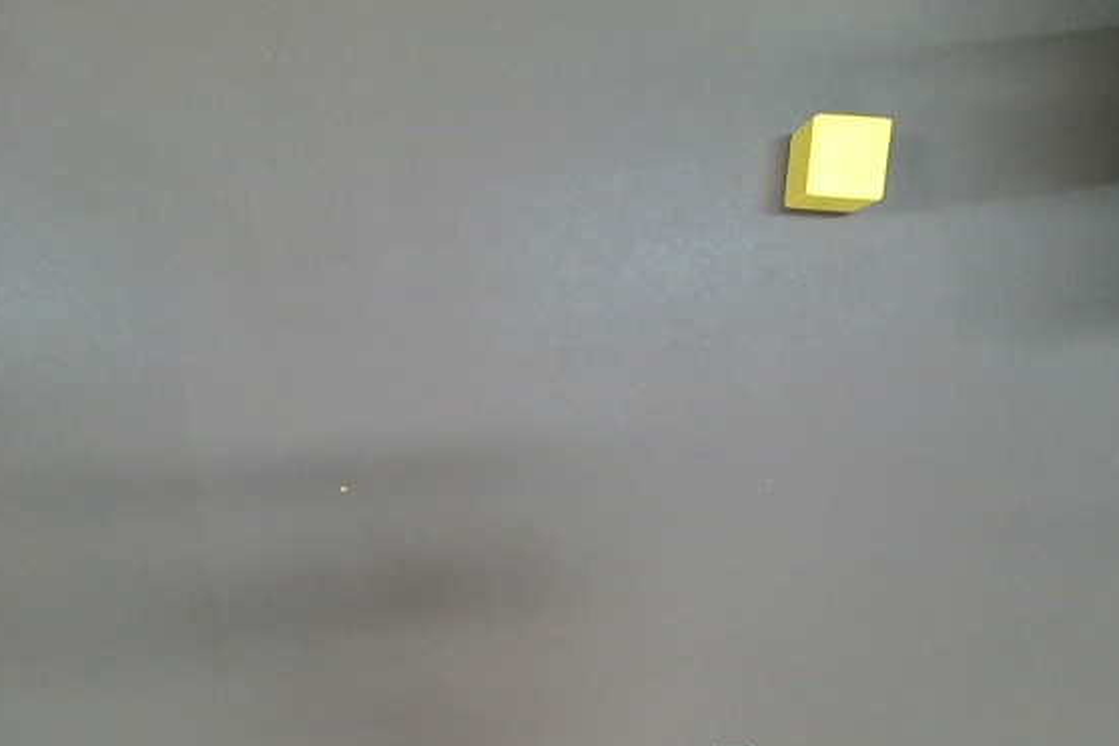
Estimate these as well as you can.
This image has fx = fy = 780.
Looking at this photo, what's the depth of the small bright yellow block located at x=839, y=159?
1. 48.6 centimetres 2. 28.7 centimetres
1. 48.6 centimetres
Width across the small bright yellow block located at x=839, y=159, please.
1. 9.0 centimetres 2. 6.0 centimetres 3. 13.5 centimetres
2. 6.0 centimetres
